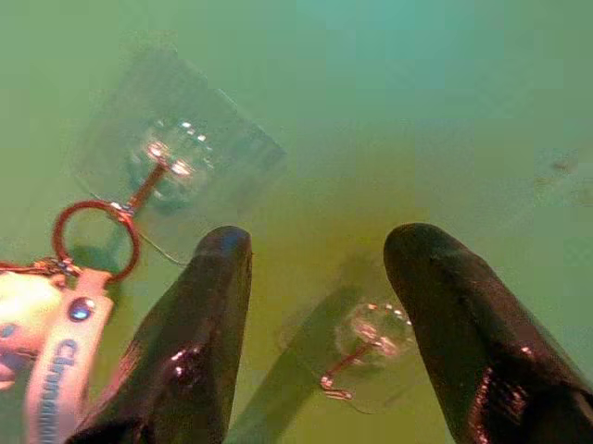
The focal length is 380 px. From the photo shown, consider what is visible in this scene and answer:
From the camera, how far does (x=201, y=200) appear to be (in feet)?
0.379

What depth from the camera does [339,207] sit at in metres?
0.112

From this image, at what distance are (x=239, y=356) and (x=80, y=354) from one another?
0.049m

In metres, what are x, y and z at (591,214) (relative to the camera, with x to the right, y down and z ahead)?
(0.083, -0.001, 0.106)

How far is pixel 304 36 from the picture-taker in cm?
10.4

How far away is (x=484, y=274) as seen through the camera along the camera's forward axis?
0.233 feet

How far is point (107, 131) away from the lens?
11.4 centimetres

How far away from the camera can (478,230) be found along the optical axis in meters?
0.109

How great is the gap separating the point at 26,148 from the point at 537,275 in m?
0.161

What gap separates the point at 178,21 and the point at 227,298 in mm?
81

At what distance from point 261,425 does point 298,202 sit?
80 mm

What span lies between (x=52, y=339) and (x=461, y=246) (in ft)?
0.351

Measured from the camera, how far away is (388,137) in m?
0.107

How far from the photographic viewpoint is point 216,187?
0.114 meters

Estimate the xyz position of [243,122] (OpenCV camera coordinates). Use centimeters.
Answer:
(-1.6, -2.8, 11.0)

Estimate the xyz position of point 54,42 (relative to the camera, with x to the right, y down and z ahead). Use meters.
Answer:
(-0.071, -0.052, 0.110)

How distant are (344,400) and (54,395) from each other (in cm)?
8.4

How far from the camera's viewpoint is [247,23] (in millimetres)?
104
